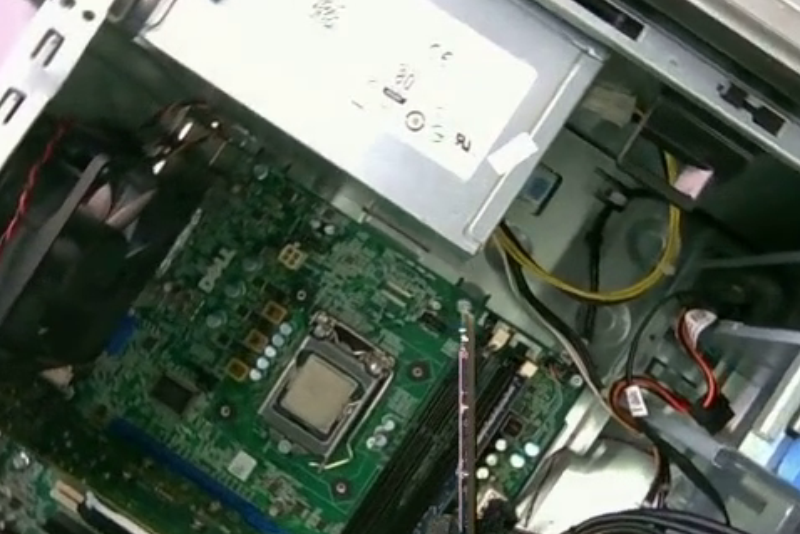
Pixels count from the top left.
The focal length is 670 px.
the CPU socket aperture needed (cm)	5
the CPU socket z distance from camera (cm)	35
